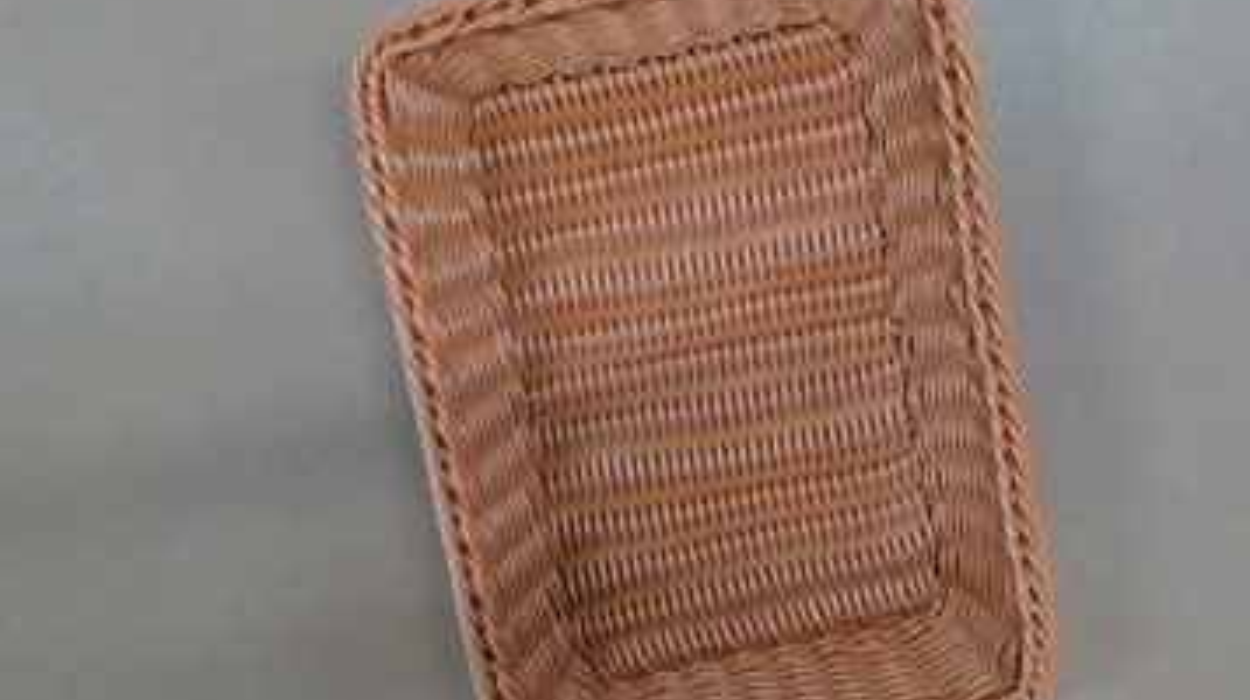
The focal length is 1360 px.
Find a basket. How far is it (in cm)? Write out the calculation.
Location: (677, 183)
Edges: (421, 428), (1004, 308)
Size in the image = √((1004 − 421)² + (428 − 308)²) = 595 px
Physical size ≈ 24.2 cm
Distance = focal length × physical size / size in the image = 1360 × 24.2 / 595 = 55.3 cm
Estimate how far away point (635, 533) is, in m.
0.623
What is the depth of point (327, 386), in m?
0.618
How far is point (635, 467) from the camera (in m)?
0.618
